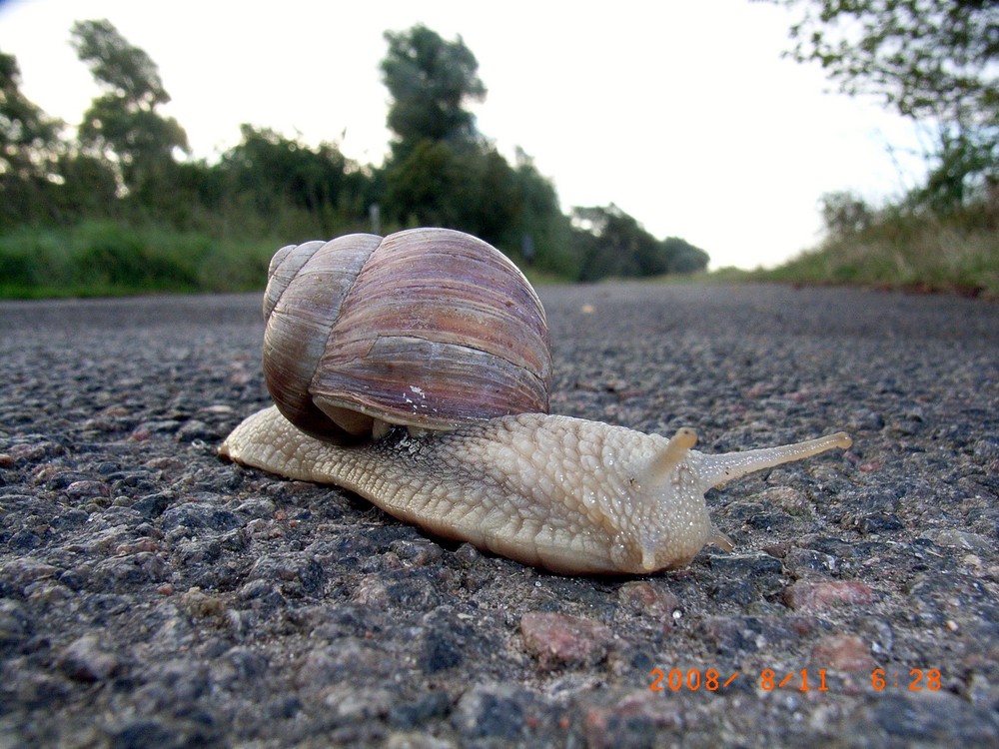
<question>How wide does the hand have to open to take the snail at [465, 413]?</question>
<answer>Around 36 mm.</answer>
<question>how far away is the snail at [465, 413] from the snail shell at [401, 335]</question>
<answer>Around 14 mm.</answer>
<question>Let me know the depth of the snail shell at [401, 335].</question>
<answer>Around 114 mm.</answer>
<question>Tell me the distance from the viewpoint to the snail at [465, 413].</question>
<answer>Around 113 mm.</answer>
